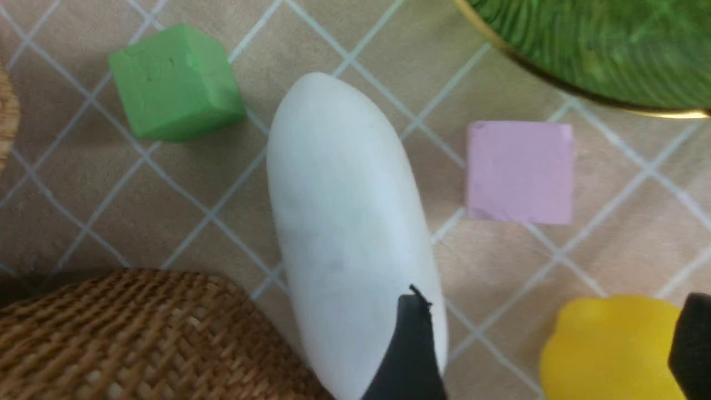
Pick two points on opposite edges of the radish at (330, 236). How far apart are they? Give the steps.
Physical size: about 5.3 cm
Endpoints: (280, 248), (424, 215)
Size in pixels = sqrt((424 - 280)^2 + (248 - 215)^2) = 148 px
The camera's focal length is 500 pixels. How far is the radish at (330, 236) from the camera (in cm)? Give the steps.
Depth = focal length * physical size / size in pixels = 500 * 5.3 / 148 = 17.9 cm
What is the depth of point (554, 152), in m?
0.174
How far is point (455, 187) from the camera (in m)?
0.217
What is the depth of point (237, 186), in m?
0.233
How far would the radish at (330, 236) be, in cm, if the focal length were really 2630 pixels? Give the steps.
Depth = focal length * physical size / size in pixels = 2630 * 5.3 / 148 = 94.2 cm
